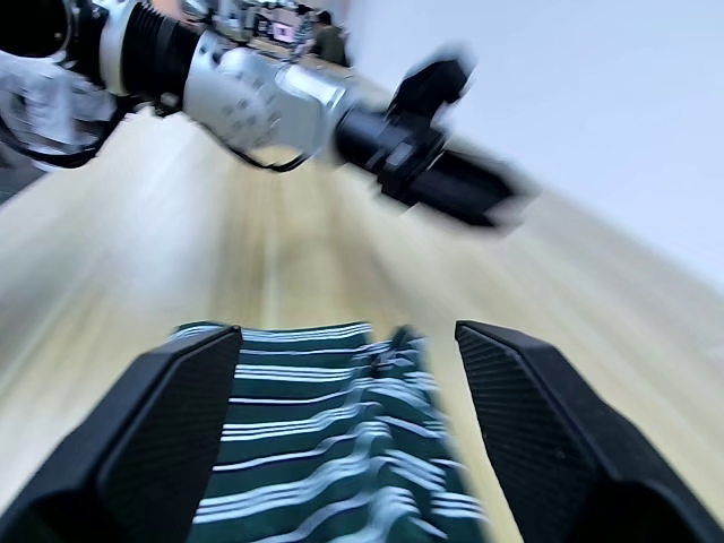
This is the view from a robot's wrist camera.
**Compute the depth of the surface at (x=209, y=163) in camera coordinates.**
0.482 metres

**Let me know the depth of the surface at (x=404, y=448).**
0.205 metres

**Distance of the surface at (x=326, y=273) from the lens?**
0.346 metres

